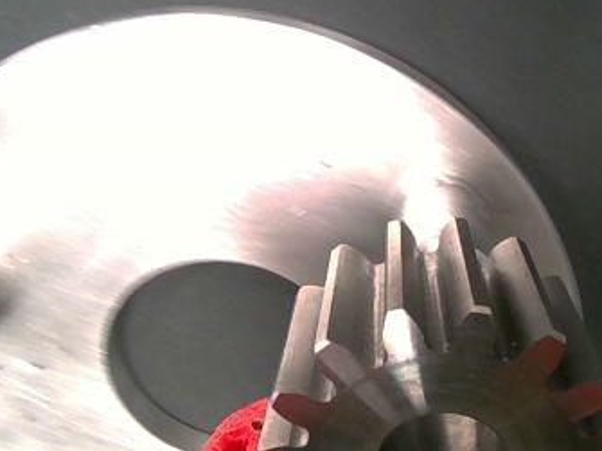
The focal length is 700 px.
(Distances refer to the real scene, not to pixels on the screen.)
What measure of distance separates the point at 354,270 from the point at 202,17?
0.175 ft

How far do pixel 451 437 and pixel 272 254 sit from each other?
0.187ft

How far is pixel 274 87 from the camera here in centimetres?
12.0

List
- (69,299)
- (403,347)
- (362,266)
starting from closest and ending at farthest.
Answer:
(403,347)
(362,266)
(69,299)

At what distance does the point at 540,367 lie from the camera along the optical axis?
0.229 ft

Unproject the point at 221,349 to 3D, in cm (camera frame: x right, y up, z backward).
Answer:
(-1.6, -2.6, -14.8)

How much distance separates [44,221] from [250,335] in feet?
0.150

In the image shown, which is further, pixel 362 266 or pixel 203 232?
pixel 203 232

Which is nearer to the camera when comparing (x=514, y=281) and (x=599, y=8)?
(x=514, y=281)

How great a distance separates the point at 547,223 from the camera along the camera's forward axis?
4.81 inches

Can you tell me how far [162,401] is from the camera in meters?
0.157

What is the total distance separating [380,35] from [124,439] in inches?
4.07

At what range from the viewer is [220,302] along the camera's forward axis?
14.3 centimetres

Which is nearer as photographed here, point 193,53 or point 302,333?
point 302,333

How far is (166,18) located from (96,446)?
9.7 centimetres

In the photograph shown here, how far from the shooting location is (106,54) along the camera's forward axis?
0.122 meters

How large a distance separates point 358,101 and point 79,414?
3.67 inches

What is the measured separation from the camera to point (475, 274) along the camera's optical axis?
0.253 ft

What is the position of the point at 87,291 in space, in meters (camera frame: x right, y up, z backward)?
(-0.042, -0.013, -0.141)

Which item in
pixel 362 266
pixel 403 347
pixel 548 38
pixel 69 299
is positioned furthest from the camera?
pixel 69 299

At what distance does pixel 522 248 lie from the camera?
8.6 cm

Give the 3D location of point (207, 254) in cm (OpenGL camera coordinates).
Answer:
(-1.7, -0.6, -13.3)

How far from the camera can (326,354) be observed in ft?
0.239
